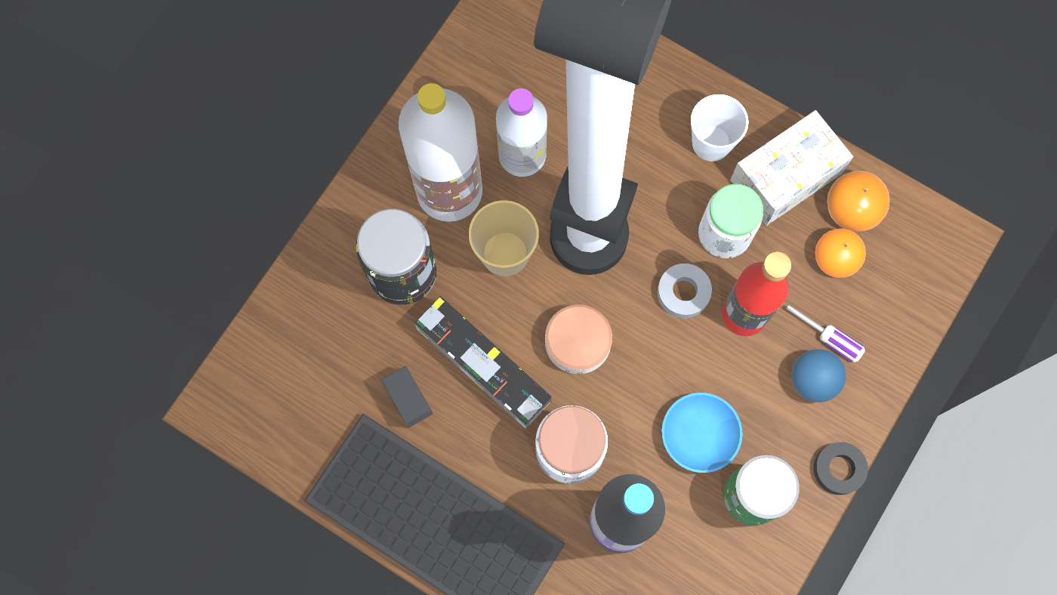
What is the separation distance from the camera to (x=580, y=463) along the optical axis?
1.516 m

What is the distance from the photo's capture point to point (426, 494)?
158.8 centimetres

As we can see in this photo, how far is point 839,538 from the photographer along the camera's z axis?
2476 millimetres

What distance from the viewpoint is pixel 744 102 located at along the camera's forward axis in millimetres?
1735

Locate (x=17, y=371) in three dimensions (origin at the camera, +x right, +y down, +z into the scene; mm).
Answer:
(-1020, 147, 2564)

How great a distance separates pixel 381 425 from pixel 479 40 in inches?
21.48

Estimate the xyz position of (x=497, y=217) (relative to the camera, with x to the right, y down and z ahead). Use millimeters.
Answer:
(-39, -103, 1642)

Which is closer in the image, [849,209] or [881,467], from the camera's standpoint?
[849,209]

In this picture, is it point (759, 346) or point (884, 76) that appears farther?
point (884, 76)

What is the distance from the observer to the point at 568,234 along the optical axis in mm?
1634

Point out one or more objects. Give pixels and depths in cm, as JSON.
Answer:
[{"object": "jar", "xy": [571, 444], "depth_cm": 152.1}]

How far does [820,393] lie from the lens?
1581 millimetres

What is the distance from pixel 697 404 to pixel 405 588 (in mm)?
1037

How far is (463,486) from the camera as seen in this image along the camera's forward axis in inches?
62.62

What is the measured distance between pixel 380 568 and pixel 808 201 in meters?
1.197

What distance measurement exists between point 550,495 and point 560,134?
48.1cm

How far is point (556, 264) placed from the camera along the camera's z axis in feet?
5.509

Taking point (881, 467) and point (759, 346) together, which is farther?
point (881, 467)
